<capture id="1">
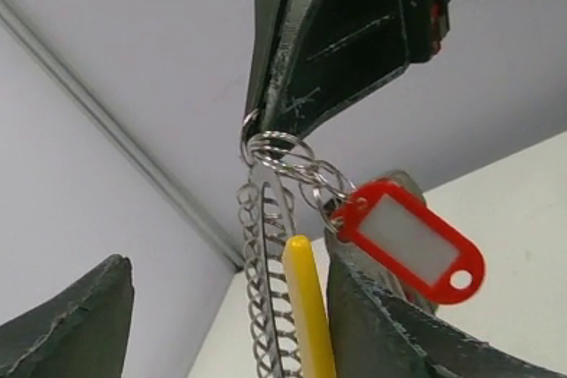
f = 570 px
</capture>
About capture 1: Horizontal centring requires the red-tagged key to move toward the left.
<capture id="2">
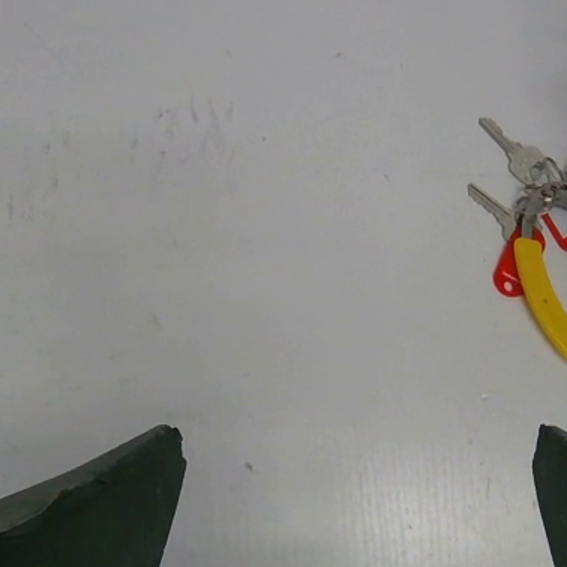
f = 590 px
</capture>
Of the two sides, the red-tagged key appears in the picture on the right.
